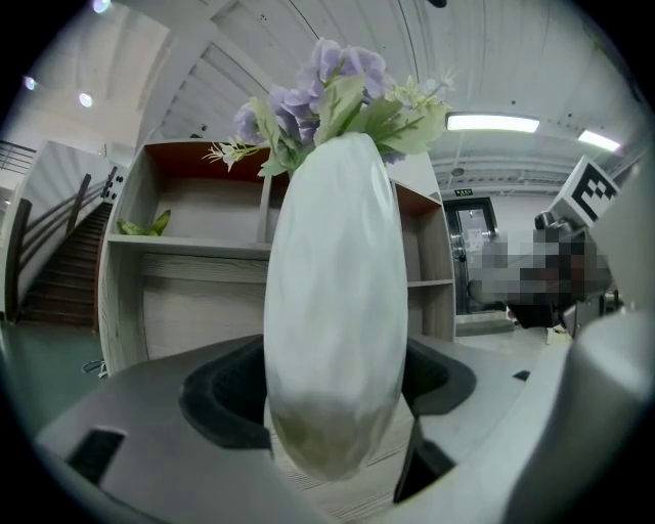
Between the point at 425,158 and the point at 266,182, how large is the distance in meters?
0.807

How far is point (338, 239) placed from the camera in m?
0.061

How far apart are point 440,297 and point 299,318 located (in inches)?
23.05

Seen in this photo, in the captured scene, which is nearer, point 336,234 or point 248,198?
point 336,234

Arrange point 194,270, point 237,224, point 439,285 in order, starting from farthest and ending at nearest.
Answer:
1. point 439,285
2. point 237,224
3. point 194,270

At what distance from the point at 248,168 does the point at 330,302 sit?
1.318 feet

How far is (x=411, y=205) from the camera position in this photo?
1.615 ft

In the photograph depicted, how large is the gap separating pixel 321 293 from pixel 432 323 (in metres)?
0.615

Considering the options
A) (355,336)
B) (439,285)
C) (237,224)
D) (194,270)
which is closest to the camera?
(355,336)

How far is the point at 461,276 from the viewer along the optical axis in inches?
97.53

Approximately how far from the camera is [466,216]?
8.347ft

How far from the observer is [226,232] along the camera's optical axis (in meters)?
0.332

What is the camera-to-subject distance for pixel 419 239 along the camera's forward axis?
568mm

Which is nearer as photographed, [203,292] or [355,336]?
[355,336]

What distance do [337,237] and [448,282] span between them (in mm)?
530

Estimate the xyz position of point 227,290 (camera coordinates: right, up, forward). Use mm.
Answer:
(-235, -67, 313)

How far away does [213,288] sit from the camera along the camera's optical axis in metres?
0.300

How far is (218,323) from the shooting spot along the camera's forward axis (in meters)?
0.294

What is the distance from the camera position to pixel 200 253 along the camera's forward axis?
0.249 meters

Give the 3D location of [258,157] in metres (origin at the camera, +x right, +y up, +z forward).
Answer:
(-0.156, 0.226, 0.281)

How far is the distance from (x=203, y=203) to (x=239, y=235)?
0.136 metres

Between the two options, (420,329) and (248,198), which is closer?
(248,198)

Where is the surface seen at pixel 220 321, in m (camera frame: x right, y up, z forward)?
(-0.251, -0.140, 0.297)
